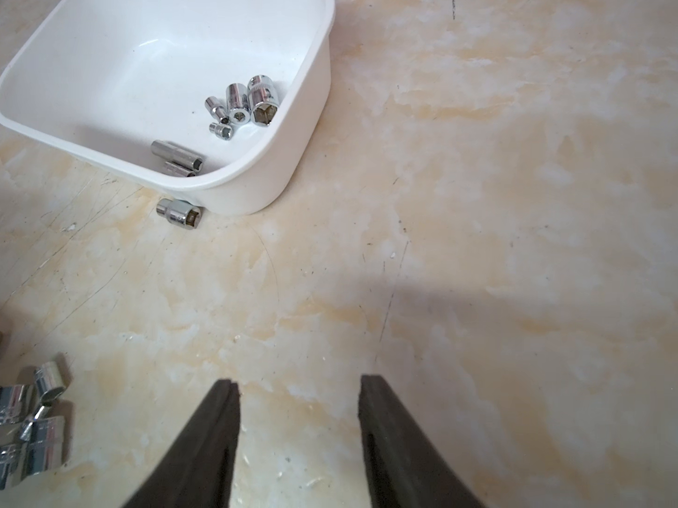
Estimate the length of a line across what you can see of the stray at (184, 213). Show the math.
Physical size ~ 3.3 cm
Opposite edges: (156, 205), (200, 219)
Apparent size = sqrt((200 - 156)**2 + (219 - 205)**2) = 46 px
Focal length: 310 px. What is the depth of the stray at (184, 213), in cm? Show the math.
Distance = focal length * physical size / apparent size = 310 * 3.3 / 46 = 22.2 cm
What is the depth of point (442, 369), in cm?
16.3
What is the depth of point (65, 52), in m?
0.27
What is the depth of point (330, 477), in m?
0.16
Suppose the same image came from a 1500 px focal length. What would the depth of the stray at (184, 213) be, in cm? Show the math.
Distance = focal length * physical size / apparent size = 1500 * 3.3 / 46 = 107.6 cm
